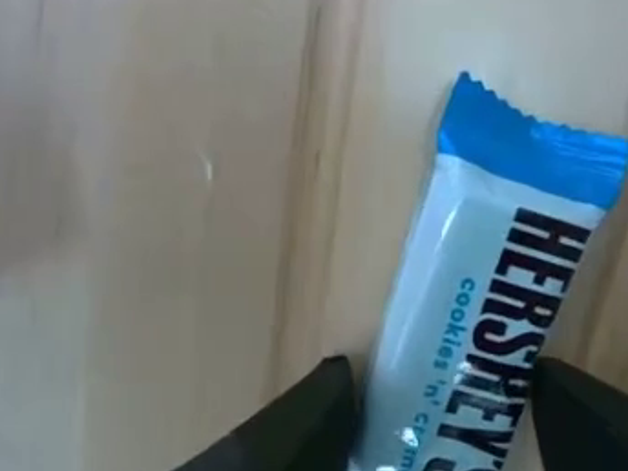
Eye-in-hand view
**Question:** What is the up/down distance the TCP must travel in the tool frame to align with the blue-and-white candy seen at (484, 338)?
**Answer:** up: 0.017 m

